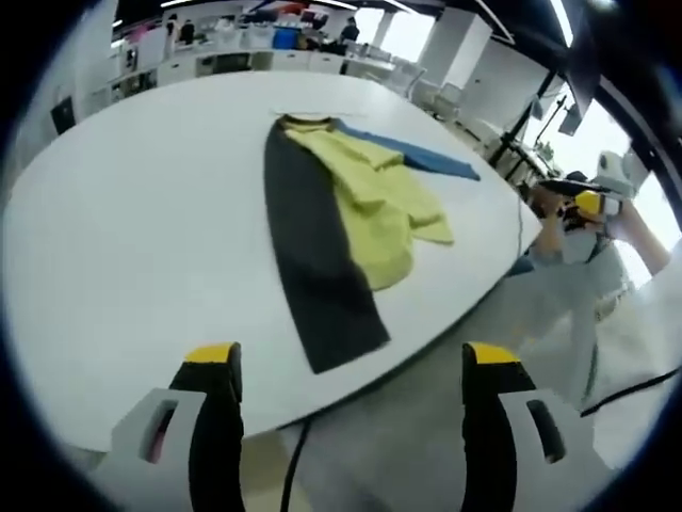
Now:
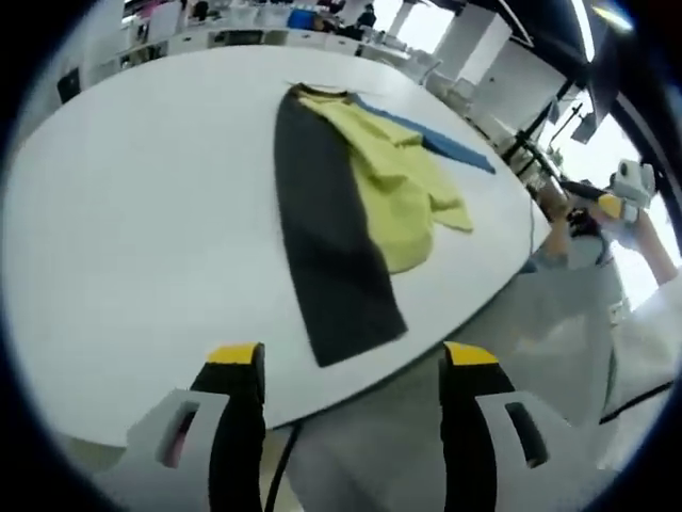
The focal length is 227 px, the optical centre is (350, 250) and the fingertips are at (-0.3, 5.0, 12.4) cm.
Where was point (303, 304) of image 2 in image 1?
[296, 319]
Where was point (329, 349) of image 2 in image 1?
[321, 358]
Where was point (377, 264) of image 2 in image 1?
[360, 284]
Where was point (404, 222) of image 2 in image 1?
[383, 243]
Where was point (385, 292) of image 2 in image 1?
[368, 308]
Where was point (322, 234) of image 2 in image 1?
[309, 262]
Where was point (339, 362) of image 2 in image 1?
[331, 368]
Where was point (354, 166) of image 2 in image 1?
[337, 194]
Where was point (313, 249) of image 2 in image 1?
[302, 274]
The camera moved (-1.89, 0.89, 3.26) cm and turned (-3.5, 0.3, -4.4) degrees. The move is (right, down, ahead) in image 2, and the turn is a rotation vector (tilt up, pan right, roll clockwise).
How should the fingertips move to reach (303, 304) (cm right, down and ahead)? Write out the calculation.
In image 1: (296, 319)
Lens distortion: too large to triangulate
Depth ≈ 18.2 cm
Right of the camera ≈ -3.9 cm
Down from the camera ≈ 4.5 cm
Offset = (right, down, depth) - fingertips = (-3.9, 4.5, 18.2) - (-0.3, 5.0, 12.4) = (-3.6, -0.5, 5.8) cm
Between the fingers? no
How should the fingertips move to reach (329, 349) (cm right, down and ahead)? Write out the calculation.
In image 1: (321, 358)
Lens distortion: too large to triangulate
Depth ≈ 16.9 cm
Right of the camera ≈ -1.7 cm
Down from the camera ≈ 8.0 cm
Offset = (right, down, depth) - fingertips = (-1.7, 8.0, 16.9) - (-0.3, 5.0, 12.4) = (-1.4, 3.0, 4.5) cm
Between the fingers? no
